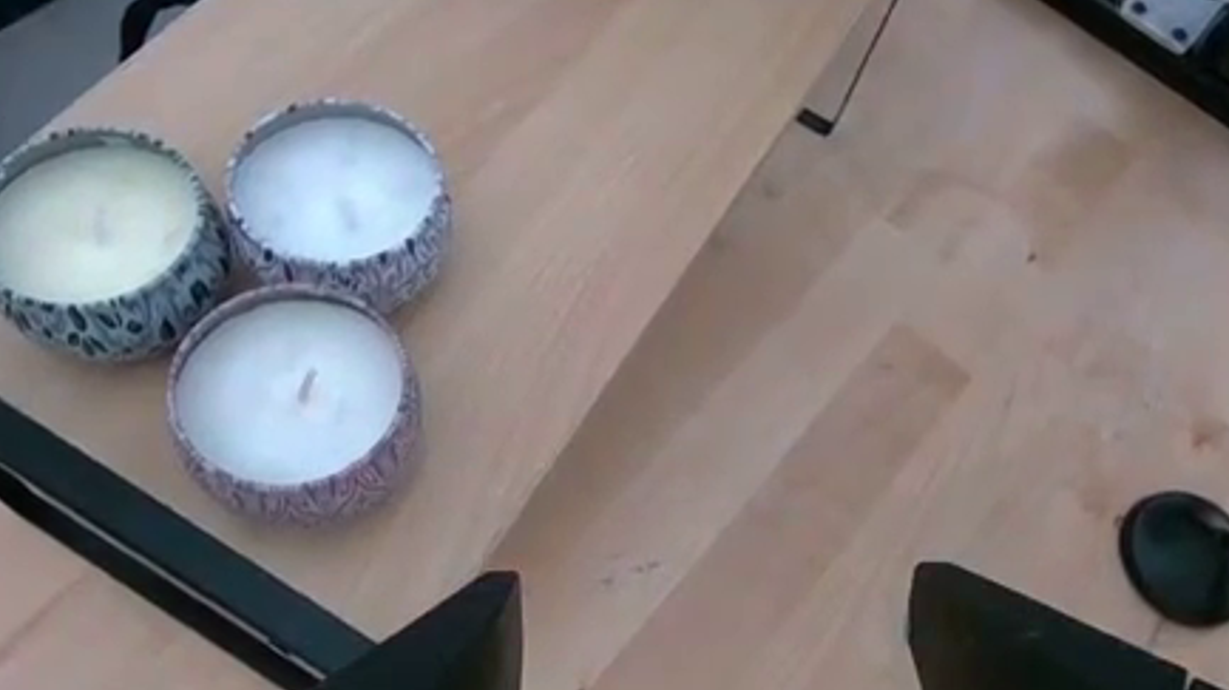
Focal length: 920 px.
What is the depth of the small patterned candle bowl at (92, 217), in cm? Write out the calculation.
Physical size ~ 6.2 cm
Edges: (12, 323), (186, 161)
Apparent size = sqrt((186 - 12)**2 + (323 - 161)**2) = 238 px
Depth = focal length * physical size / apparent size = 920 * 6.2 / 238 = 24.0 cm
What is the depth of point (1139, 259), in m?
0.527
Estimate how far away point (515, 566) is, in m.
0.405
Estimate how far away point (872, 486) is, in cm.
44.5
